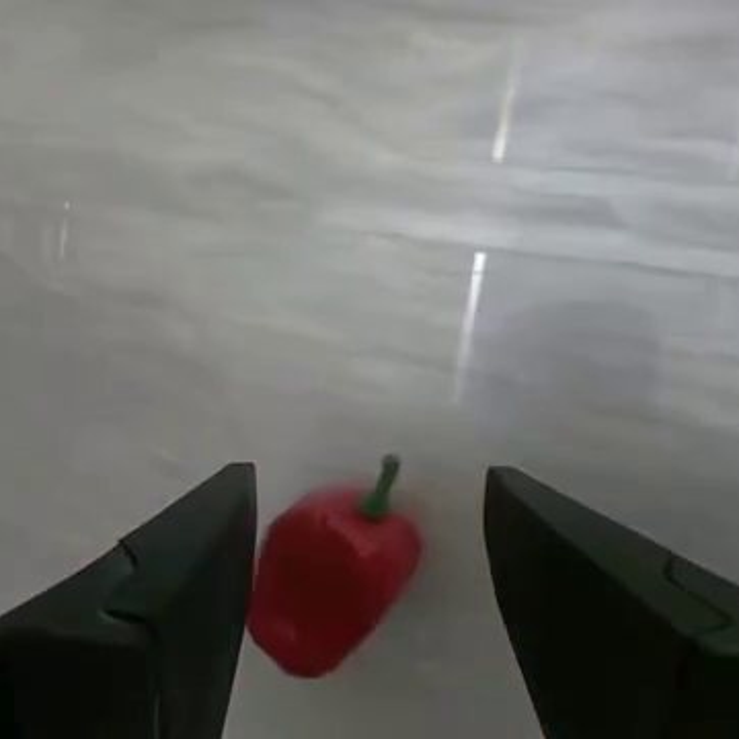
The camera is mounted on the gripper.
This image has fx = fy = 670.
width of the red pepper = 1.4 inches.
